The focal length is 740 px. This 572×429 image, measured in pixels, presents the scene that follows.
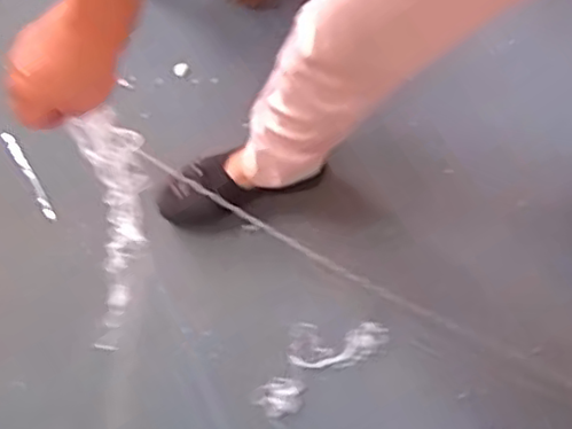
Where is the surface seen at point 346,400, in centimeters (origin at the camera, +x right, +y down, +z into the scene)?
(7.6, 23.6, 94.1)

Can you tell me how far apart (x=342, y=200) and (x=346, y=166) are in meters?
0.047

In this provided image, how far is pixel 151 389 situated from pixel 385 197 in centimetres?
41.1

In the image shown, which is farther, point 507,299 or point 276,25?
point 276,25

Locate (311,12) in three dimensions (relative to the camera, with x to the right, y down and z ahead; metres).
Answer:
(0.025, -0.202, 0.737)

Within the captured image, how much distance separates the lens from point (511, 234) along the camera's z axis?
3.407ft

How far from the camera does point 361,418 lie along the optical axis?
3.066 ft

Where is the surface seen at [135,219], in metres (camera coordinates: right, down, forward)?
(-0.124, 0.004, 0.603)

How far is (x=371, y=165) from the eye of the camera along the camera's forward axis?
1042 millimetres

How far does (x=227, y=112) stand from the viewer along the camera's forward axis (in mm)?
1138

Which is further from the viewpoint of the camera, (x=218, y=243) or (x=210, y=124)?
(x=210, y=124)

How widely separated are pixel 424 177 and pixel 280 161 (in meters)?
0.231

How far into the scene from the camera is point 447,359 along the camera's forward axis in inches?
38.41

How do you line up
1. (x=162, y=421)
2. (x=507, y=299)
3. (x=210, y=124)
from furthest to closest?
(x=210, y=124) > (x=507, y=299) > (x=162, y=421)

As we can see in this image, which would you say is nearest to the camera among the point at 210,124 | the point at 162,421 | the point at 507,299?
the point at 162,421

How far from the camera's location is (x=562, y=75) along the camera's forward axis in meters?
1.056

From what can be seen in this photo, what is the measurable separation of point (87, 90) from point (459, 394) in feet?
2.234

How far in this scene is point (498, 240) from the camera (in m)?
1.037

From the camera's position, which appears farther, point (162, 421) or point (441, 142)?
point (441, 142)

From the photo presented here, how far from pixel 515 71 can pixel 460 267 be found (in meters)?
0.288

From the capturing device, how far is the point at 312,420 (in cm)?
92.8

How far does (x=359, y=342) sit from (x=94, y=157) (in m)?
0.527

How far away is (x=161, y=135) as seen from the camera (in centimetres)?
108.7
